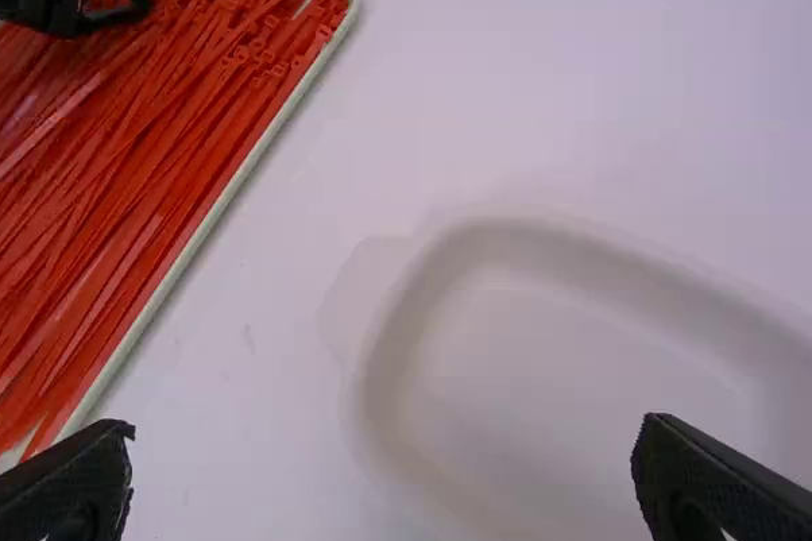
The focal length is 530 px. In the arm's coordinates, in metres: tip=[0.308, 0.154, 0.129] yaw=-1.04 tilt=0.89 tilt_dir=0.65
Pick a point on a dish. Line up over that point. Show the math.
Dish: at (582, 367)
Going straight down, the gripper lands at: (438, 475)
Offset right in the image ~ 0.069 m
Offset up in the image ~ 0.046 m
Image right, in the arm's axes = (cos(yaw), sin(yaw)) = (cos(-1.04), sin(-1.04)) = (0.506, -0.862)
Image up, in the arm's axes = (-sin(yaw), cos(yaw)) = (0.862, 0.506)
Move = offset right * image right + offset up * image up = 0.069 * (0.506, -0.862) + 0.046 * (0.862, 0.506) = (0.075, -0.036) m
Goal = tip + move = (0.308, 0.154) + (0.075, -0.036) = (0.383, 0.118) m
Distance to move = sqrt(0.075**2 + (-0.036)**2) = 0.083 m
Lined up to begin with (within 0.02 m)? 0.083 >= 0.02, so no
